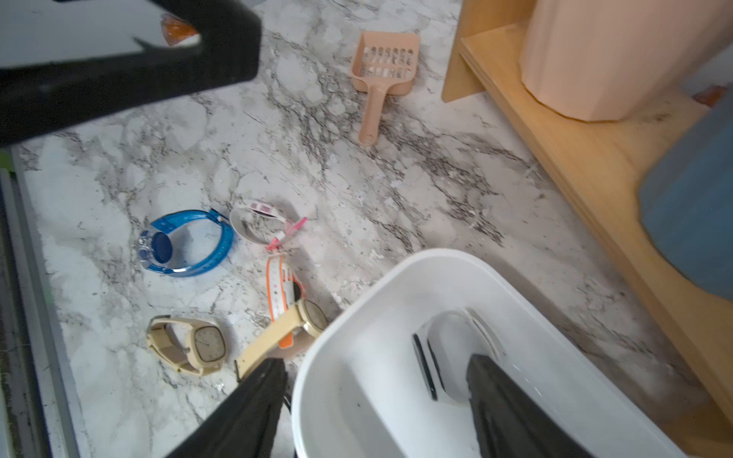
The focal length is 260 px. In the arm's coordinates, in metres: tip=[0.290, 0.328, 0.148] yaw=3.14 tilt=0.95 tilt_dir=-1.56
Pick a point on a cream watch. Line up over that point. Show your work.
Cream watch: pixel (199, 360)
Spot straight below the gripper: (371, 372)
Error right in the image ≈ -0.133 m
Error up in the image ≈ 0.007 m
Image right, in the arm's axes = (cos(yaw), sin(yaw)) = (cos(3.14), sin(3.14)) = (-1.000, 0.002)
Image up, in the arm's axes = (-sin(yaw), cos(yaw)) = (-0.002, -1.000)
Move = error right × image right + error up × image up = -0.133 × (-1.000, 0.002) + 0.007 × (-0.002, -1.000) = (0.133, -0.007) m
Goal = tip + move = (0.290, 0.328) + (0.133, -0.007) = (0.423, 0.321) m
Distance to move = √(0.133² + (-0.007)²) = 0.133 m
Lined up before the move (within 0.02 m)? 0.133 ≥ 0.02, so no
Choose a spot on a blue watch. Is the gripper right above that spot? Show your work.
Blue watch: pixel (154, 242)
Spot straight below the gripper: (371, 372)
Error right in the image ≈ -0.206 m
Error up in the image ≈ 0.100 m
Image right, in the arm's axes = (cos(yaw), sin(yaw)) = (cos(3.14), sin(3.14)) = (-1.000, 0.002)
Image up, in the arm's axes = (-sin(yaw), cos(yaw)) = (-0.002, -1.000)
Move = error right × image right + error up × image up = -0.206 × (-1.000, 0.002) + 0.100 × (-0.002, -1.000) = (0.206, -0.100) m
Goal = tip + move = (0.290, 0.328) + (0.206, -0.100) = (0.496, 0.228) m
Distance to move = √(0.206² + (-0.100)²) = 0.229 m
Lined up (within 0.02 m)? 0.229 ≥ 0.02, so no
